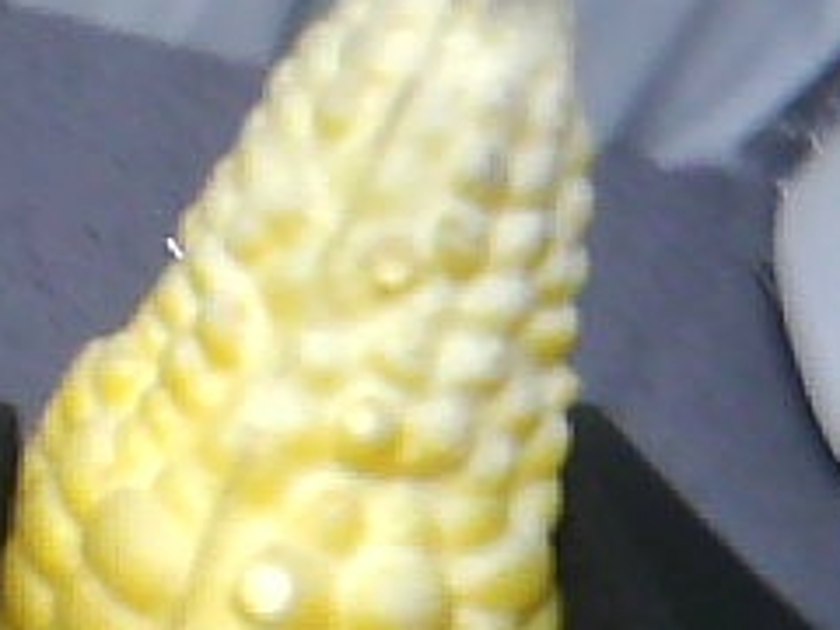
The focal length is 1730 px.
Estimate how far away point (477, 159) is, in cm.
10.1
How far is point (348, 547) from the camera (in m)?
0.095
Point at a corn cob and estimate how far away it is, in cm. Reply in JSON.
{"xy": [278, 617], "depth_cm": 9.2}
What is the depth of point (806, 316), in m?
0.678
